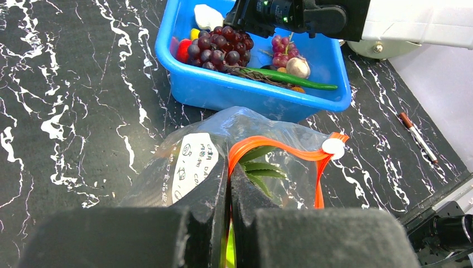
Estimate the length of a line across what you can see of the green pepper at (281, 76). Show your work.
Physical size ≈ 14.9 cm
Edge pixels: (246, 68), (333, 89)
Apparent size = √((333 − 246)² + (89 − 68)²) = 89 px
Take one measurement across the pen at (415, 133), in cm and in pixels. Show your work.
Physical size ≈ 14.5 cm
Edge pixels: (401, 113), (436, 163)
Apparent size = √((436 − 401)² + (163 − 113)²) = 61 px
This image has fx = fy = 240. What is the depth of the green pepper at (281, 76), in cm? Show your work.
Distance = focal length × physical size / apparent size = 240 × 14.9 / 89 = 40.2 cm
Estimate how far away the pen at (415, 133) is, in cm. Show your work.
Distance = focal length × physical size / apparent size = 240 × 14.5 / 61 = 57.0 cm
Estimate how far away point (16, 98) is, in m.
0.345
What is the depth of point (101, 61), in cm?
41.3
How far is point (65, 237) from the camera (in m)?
0.032
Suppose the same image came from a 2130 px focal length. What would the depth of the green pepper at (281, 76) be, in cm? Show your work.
Distance = focal length × physical size / apparent size = 2130 × 14.9 / 89 = 356.6 cm
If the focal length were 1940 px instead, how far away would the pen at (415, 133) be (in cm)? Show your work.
Distance = focal length × physical size / apparent size = 1940 × 14.5 / 61 = 461.1 cm
